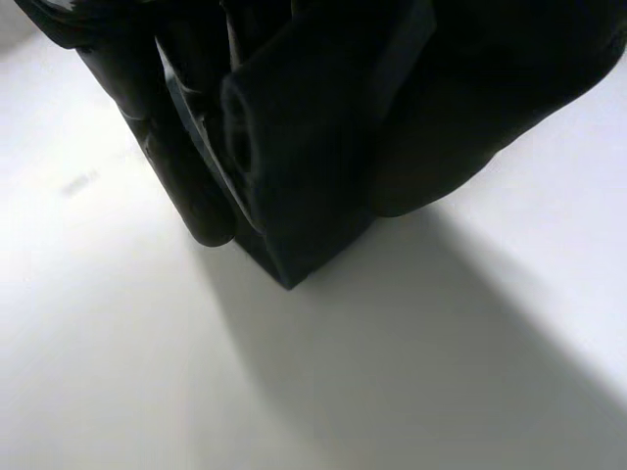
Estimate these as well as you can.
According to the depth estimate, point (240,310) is 15.9 cm from the camera.
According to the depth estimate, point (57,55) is 50.1 cm from the camera.
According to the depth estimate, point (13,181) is 28.6 cm from the camera.
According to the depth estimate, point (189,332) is 15.9 cm from the camera.
